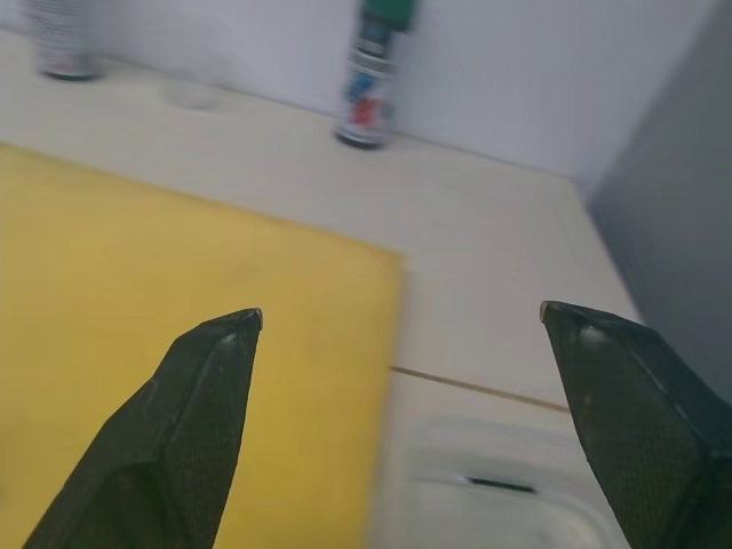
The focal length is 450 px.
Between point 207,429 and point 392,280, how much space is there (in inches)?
11.36

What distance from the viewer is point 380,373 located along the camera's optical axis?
0.29m

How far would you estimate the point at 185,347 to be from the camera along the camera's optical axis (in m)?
0.08

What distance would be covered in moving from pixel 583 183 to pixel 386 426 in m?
0.50

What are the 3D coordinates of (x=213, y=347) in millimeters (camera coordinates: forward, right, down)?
(78, -26, 12)

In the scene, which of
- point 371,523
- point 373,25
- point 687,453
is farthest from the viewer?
point 373,25

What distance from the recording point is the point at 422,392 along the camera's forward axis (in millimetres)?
295

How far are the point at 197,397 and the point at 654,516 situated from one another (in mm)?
70

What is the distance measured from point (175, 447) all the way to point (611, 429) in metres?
0.07

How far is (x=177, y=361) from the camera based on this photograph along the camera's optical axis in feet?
0.24

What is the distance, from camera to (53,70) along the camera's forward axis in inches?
20.02

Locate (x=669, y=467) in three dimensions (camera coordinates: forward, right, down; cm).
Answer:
(6.3, 4.3, 2.7)

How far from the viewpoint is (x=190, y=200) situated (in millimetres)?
385

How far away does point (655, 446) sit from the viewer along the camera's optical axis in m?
0.07

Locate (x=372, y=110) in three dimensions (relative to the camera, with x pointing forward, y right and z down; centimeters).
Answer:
(50.9, 1.0, -18.7)

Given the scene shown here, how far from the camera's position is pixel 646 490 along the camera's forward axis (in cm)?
6.7

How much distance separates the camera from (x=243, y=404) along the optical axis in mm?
91

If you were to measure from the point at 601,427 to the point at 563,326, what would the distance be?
0.87 inches

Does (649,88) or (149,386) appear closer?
(149,386)

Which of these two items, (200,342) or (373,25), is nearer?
(200,342)

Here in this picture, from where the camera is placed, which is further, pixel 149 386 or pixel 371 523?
pixel 371 523

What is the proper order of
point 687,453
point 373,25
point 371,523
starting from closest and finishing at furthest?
point 687,453 < point 371,523 < point 373,25

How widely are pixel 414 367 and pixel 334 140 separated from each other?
32.0 cm
